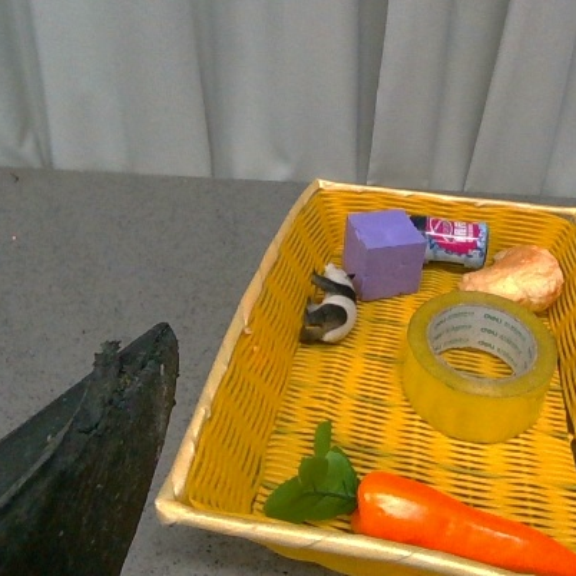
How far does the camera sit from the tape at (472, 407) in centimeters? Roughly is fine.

About 39 cm.

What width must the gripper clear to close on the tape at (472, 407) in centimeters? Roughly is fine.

I'd put it at 10 cm.

